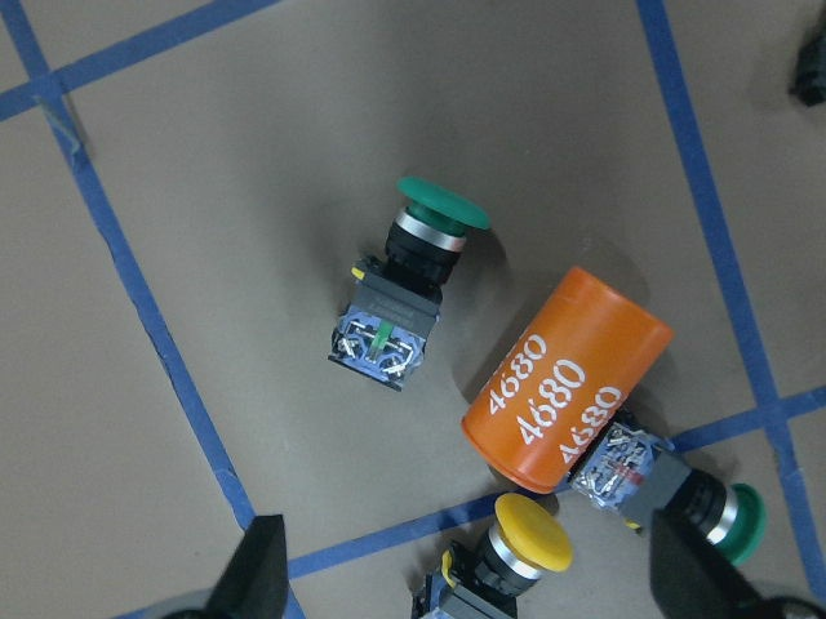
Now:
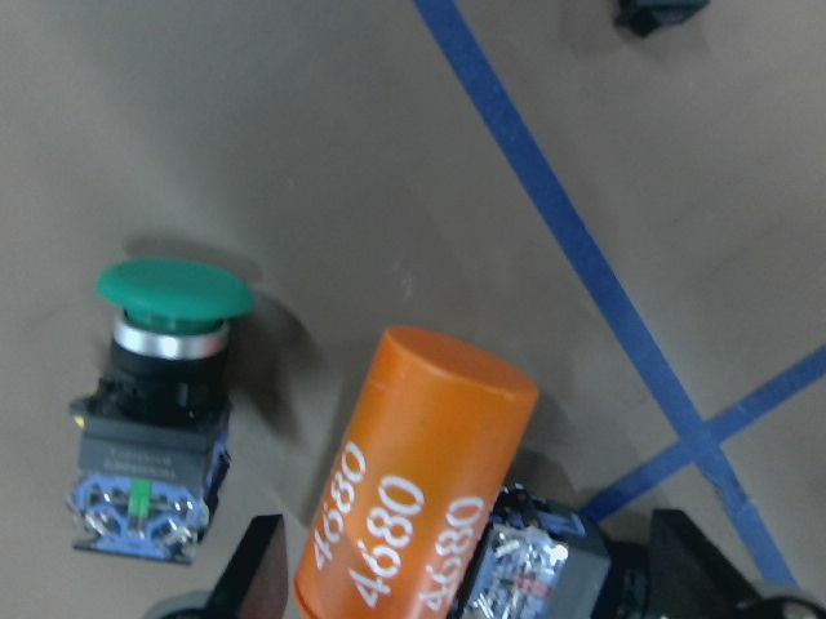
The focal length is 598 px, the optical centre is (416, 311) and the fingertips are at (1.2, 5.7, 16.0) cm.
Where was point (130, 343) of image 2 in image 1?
[410, 228]
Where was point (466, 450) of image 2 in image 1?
[622, 355]
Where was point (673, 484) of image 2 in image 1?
[742, 440]
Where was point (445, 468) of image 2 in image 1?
[605, 363]
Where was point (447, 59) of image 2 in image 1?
[660, 91]
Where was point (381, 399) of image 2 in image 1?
[566, 307]
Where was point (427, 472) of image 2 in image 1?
[592, 362]
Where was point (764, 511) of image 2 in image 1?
[808, 480]
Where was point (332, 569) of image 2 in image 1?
[503, 414]
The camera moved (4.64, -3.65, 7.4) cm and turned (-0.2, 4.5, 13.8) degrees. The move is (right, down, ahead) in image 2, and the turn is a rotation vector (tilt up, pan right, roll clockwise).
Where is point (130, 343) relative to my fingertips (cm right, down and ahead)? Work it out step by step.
Same point in image 1: (410, 228)
Lens distortion: small
Without the rotation = (410, 228) rotated by (0.2, -4.5, -13.8) degrees = (343, 235)
Parallax in x = 343 - 130 = 213 px
Pixels from centre = 343 - 416 = -73 px
Depth = (focal length · move right - pixels from centre · move ahead) / parallax = (598 · 4.64 - (-73) · 7.4) / 213 = (2774.72 - (-540.2)) / 213 = 3314.92 / 213 = 15.6 cm
Right of the camera = (x - centre x) · depth / focal length = (130 - 416) · 15.6 / 598 = -7.5 cm
Down from the camera = (y - centre y) · depth / focal length = (343 - 311) · 15.6 / 598 = 0.8 cm
Offset = (right, down, depth) - fingertips = (-7.5, 0.8, 15.6) - (1.2, 5.7, 16.0) = (-8.7, -4.9, -0.4) cm
Between the fingers? no
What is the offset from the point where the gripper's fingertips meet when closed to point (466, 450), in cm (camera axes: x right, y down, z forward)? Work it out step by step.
Same point in image 1: (622, 355)
Lens distortion: small
Without the rotation = (622, 355) rotated by (0.2, -4.5, -13.8) degrees = (575, 308)
Parallax in y = 308 - 450 = -142 px
Pixels from centre = 308 - 311 = -3 px
Depth = (focal length · move down - pixels from centre · move ahead) / parallax = (598 · (-3.65) - (-3) · 7.4) / (-142) = (-2182.7 - (-22.2)) / (-142) = -2160.5 / (-142) = 15.2 cm
Right of the camera = (x - centre x) · depth / focal length = (466 - 416) · 15.2 / 598 = 1.3 cm
Down from the camera = (y - centre y) · depth / focal length = (450 - 311) · 15.2 / 598 = 3.5 cm
Offset = (right, down, depth) - fingertips = (1.3, 3.5, 15.2) - (1.2, 5.7, 16.0) = (0.1, -2.2, -0.8) cm
Between the fingers? no
